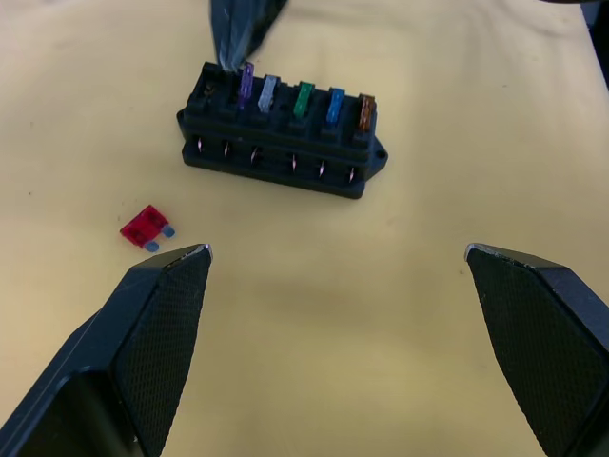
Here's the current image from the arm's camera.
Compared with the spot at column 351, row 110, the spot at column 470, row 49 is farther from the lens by 8.3 cm.
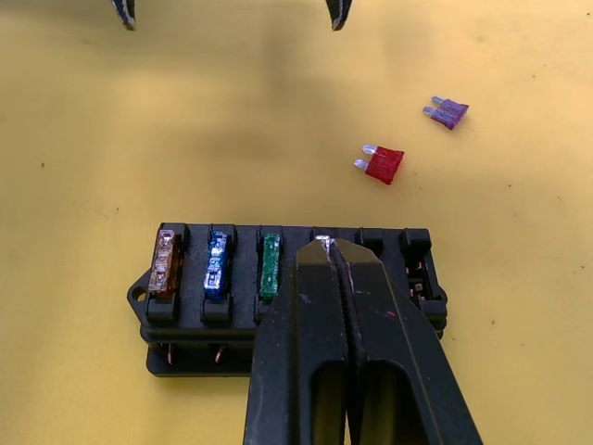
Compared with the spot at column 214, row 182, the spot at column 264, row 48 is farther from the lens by 4.1 cm.
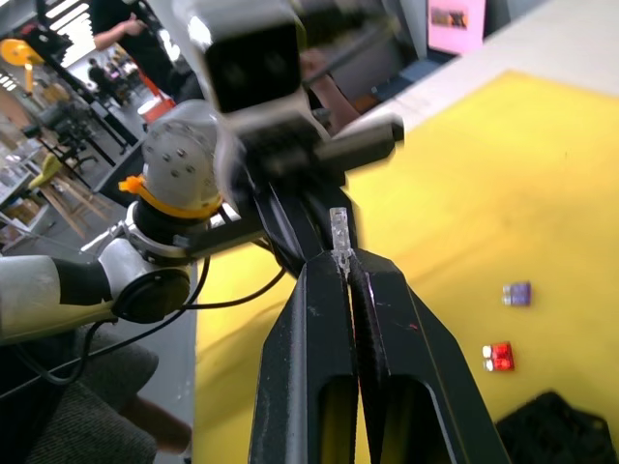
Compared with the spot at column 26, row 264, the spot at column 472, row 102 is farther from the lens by 20.7 cm.
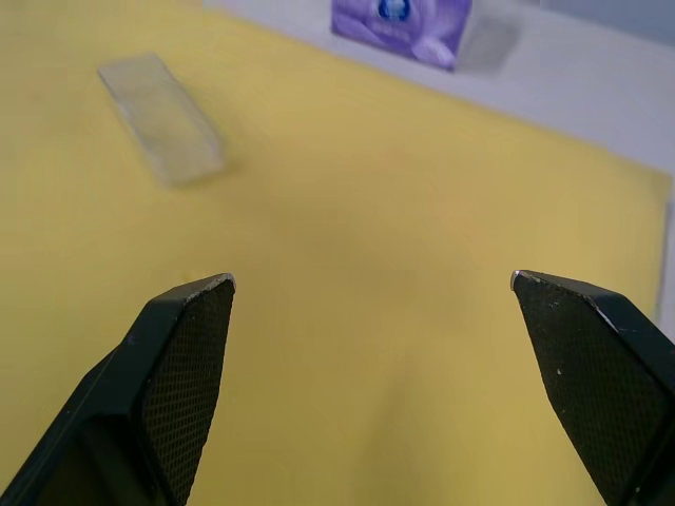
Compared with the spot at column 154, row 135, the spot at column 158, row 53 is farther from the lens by 5.2 cm.
